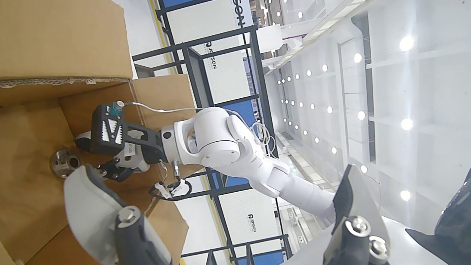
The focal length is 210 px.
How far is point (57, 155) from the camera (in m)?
0.35
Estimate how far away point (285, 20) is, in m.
6.60
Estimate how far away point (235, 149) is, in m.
0.36
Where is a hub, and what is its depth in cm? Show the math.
Position in the image: (64, 163)
Edge pixels: (53, 171), (73, 154)
Apparent size = √((73 - 53)² + (171 - 154)²) = 26 px
Actual size ≈ 4.4 cm
Depth = focal length · actual size / apparent size = 210 · 4.4 / 26 = 35.5 cm
